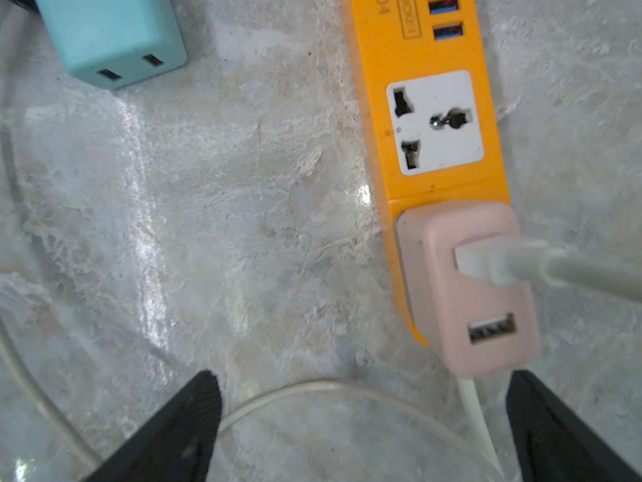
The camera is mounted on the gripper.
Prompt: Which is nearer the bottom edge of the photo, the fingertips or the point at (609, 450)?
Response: The point at (609, 450) is nearer the bottom of the photo than the fingertips.

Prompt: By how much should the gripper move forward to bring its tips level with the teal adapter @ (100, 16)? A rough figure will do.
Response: The teal adapter @ (100, 16): 8 cm.

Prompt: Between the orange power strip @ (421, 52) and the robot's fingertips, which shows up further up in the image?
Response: In the image, the orange power strip @ (421, 52) appears further up.

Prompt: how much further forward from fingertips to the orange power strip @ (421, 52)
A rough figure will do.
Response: Something like 8 cm.

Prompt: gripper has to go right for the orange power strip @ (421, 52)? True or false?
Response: true

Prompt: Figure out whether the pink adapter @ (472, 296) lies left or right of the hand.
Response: It's right for the pink adapter @ (472, 296).

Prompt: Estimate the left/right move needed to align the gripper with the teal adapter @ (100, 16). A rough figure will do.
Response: For the teal adapter @ (100, 16): 10 cm left.

